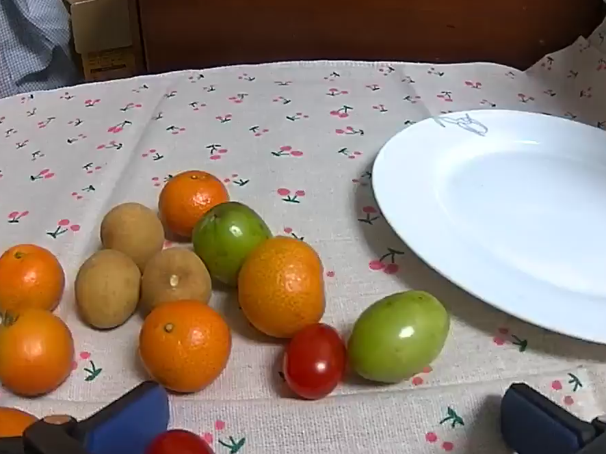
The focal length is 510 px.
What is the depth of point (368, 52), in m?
0.433
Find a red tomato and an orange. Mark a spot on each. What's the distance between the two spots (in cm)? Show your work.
Red tomato: pixel (316, 351), depth ~ 15.4 cm
Orange: pixel (183, 335), depth ~ 14.9 cm
Offset in the image plane ~ 4.1 cm
Depth offset = 15.4 - 14.9 = 0.5 cm
Total distance = sqrt(offset in the image plane**2 + depth offset**2) = sqrt(4.1**2 + 0.5**2) = 4.1 cm
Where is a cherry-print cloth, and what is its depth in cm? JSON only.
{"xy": [293, 137], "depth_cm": 30.1}
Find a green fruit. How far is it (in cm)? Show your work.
Pixel: (396, 338)
Opposite edges: (349, 361), (446, 312)
Span in pixels = sqrt((446 - 349)**2 + (361 - 312)**2) = 109 px
Physical span ~ 3.4 cm
Depth = focal length * physical span / span in pixels = 510 * 3.4 / 109 = 15.9 cm
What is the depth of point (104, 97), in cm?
36.1
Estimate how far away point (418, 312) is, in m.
0.156
